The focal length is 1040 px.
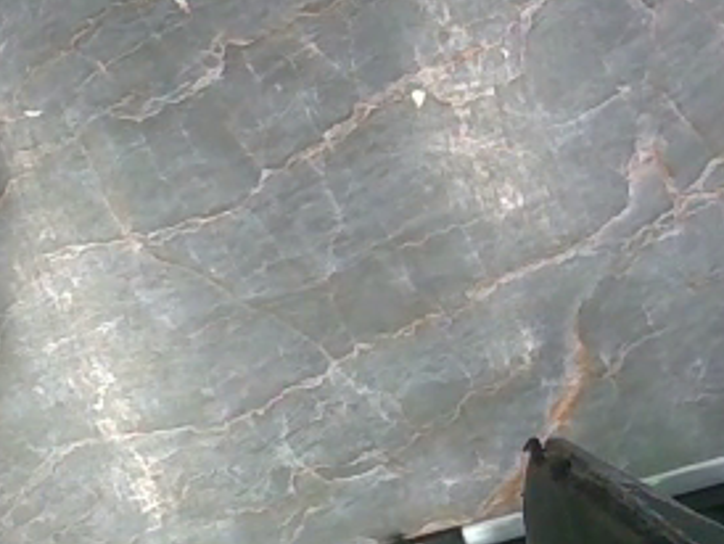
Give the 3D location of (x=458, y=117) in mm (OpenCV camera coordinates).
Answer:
(29, -48, 336)

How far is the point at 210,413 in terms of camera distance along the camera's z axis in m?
0.361

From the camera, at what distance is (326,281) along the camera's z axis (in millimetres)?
349

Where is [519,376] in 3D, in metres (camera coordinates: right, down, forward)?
(0.053, 0.036, 0.361)

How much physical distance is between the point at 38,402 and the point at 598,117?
0.695 feet

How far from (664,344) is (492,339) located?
0.188 feet

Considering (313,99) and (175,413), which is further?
(175,413)

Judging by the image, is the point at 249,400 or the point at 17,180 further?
the point at 249,400

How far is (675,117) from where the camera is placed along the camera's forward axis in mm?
338

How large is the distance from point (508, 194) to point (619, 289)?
0.050 m

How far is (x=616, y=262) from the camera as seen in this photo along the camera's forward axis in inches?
13.82

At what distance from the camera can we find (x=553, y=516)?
0.138 metres

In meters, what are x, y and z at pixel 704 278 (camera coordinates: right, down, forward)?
(0.111, 0.003, 0.354)

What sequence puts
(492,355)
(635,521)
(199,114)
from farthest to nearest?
(492,355)
(199,114)
(635,521)

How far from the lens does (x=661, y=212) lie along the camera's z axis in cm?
34.7

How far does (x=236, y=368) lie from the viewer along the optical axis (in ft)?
1.169

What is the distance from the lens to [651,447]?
37.0 centimetres

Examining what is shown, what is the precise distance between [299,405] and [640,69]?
0.506 ft

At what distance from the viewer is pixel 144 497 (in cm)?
37.0

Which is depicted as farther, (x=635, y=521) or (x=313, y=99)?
(x=313, y=99)

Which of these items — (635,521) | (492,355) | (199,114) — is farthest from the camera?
(492,355)

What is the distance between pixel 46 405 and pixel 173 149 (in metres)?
0.104

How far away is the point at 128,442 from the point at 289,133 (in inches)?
4.91
